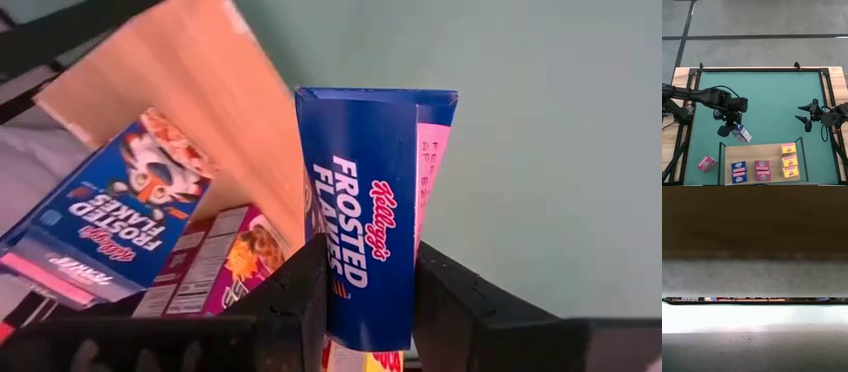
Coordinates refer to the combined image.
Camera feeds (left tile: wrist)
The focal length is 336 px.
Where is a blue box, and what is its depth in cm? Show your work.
Pixel: (364, 248)
Opposite edges: (370, 352), (376, 89)
Size in the image = sqrt((376 - 370)^2 + (352 - 89)^2) = 263 px
True size: about 6.6 cm
Distance from the camera = focal length * true size / size in the image = 336 * 6.6 / 263 = 8.4 cm
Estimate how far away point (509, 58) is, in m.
0.23
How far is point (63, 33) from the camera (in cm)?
27.2
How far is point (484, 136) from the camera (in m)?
0.28
